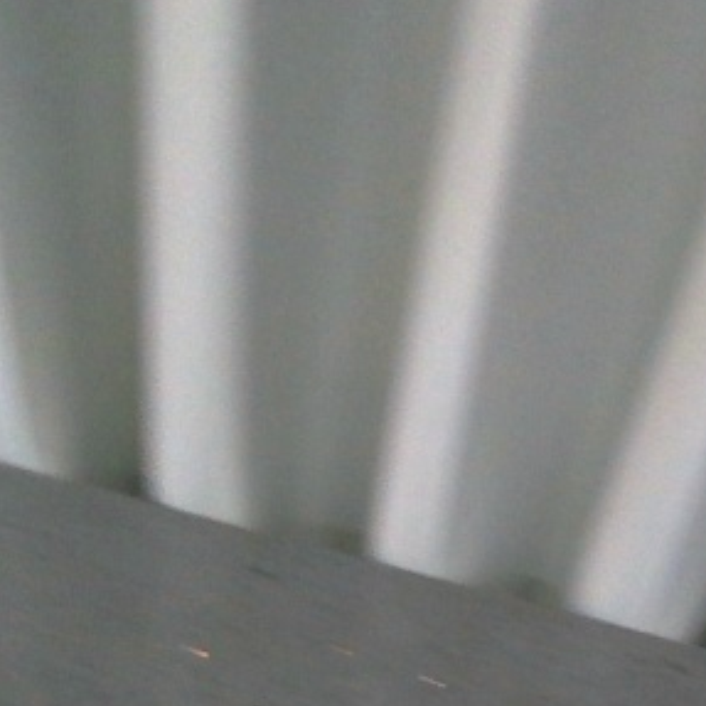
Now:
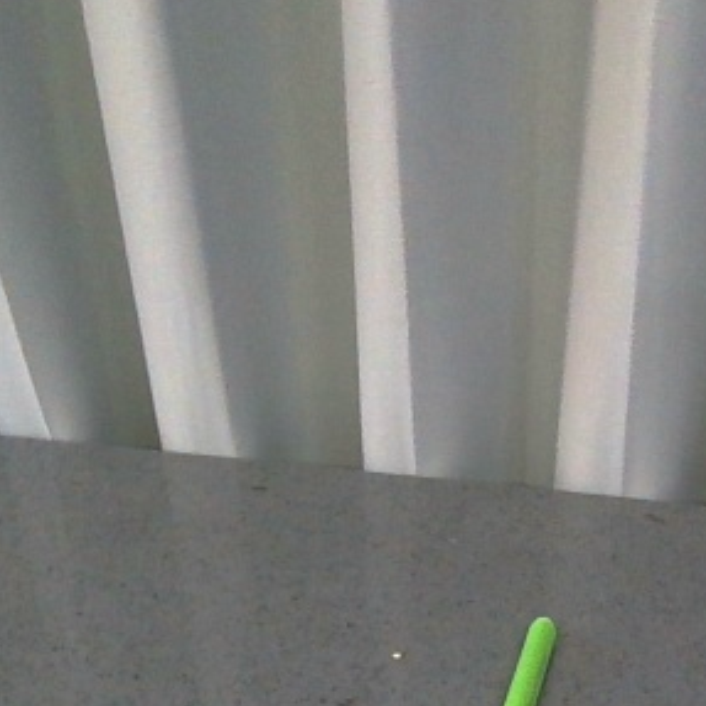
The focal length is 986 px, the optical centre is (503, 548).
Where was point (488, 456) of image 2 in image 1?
[507, 561]
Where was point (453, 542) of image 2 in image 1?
[470, 673]
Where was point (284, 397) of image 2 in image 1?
[298, 465]
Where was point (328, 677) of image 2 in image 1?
out of view
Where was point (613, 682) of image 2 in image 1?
out of view
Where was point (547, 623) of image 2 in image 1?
out of view
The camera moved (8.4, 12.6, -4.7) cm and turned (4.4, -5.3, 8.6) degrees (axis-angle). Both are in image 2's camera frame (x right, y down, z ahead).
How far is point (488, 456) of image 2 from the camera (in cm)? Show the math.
Same point in image 1: (507, 561)
Lens distortion: small
Corrected for the turn = (507, 561) rotated by (-4.4, 5.3, -8.6) degrees = (606, 629)
Disparity in y = 629 - 456 = 173 px
Pixels from centre = 629 - 548 = 81 px
Depth = (focal length * move down - pixels from centre * move ahead) / disparity = (986 * 12.6 - 81 * (-4.7)) / 173 = (12423.6 - (-380.7)) / 173 = 12804.3 / 173 = 74.0 cm
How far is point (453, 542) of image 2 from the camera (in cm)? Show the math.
Same point in image 1: (470, 673)
Lens distortion: small
Corrected for the turn = (470, 673) rotated by (-4.4, 5.3, -8.6) degrees = (586, 748)
Disparity in y = 748 - 542 = 206 px
Pixels from centre = 748 - 548 = 200 px
Depth = (focal length * move down - pixels from centre * move ahead) / disparity = (986 * 12.6 - 200 * (-4.7)) / 206 = (12423.6 - (-940)) / 206 = 13363.6 / 206 = 64.9 cm
